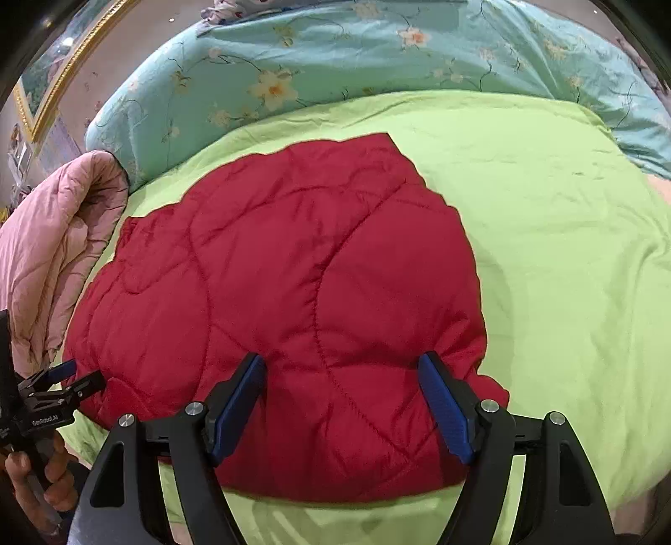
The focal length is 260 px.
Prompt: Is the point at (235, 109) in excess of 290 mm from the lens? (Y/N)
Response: Y

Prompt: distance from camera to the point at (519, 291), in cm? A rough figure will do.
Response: 16

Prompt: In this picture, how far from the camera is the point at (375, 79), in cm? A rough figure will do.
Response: 41

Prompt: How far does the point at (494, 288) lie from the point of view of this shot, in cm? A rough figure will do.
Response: 17

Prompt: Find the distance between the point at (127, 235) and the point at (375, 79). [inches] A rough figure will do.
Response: 22

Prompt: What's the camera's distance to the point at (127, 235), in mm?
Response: 310

